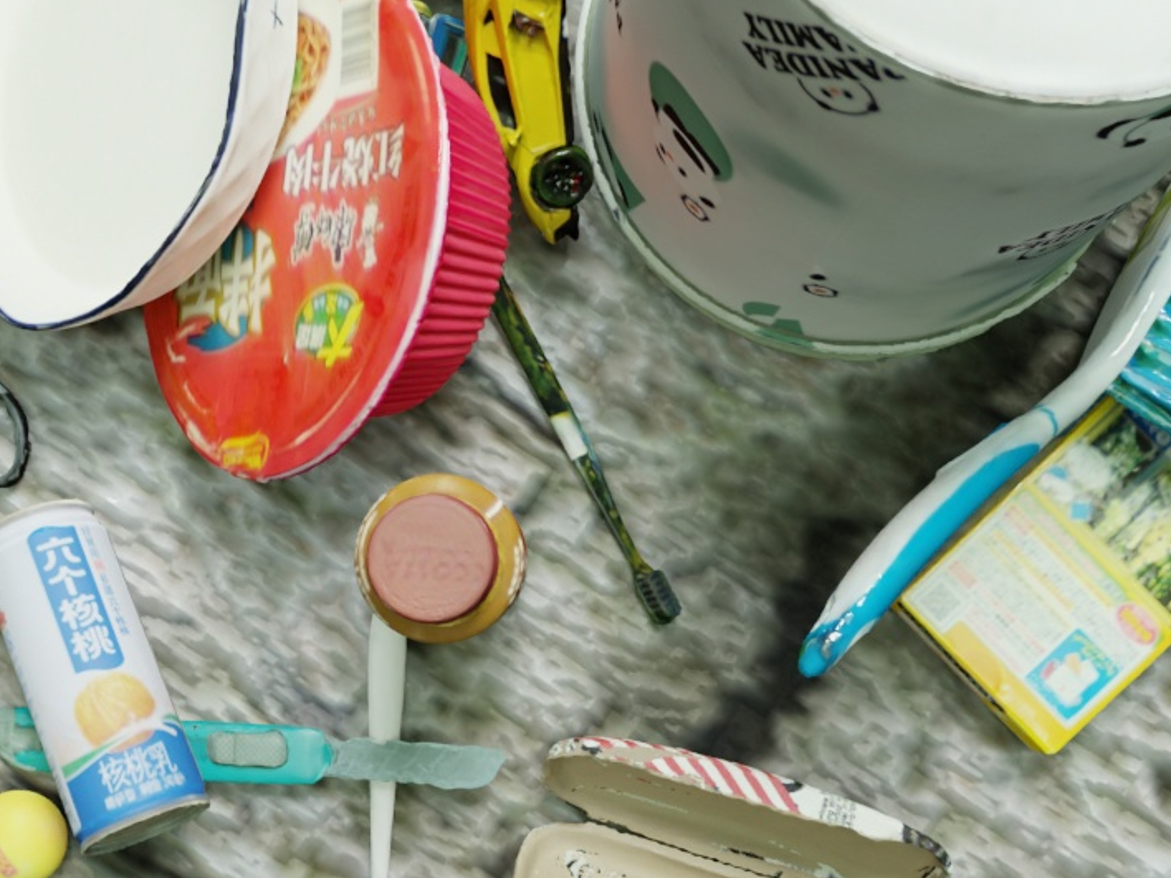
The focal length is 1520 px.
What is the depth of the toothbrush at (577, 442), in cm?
62.2
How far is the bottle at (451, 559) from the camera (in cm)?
54.6
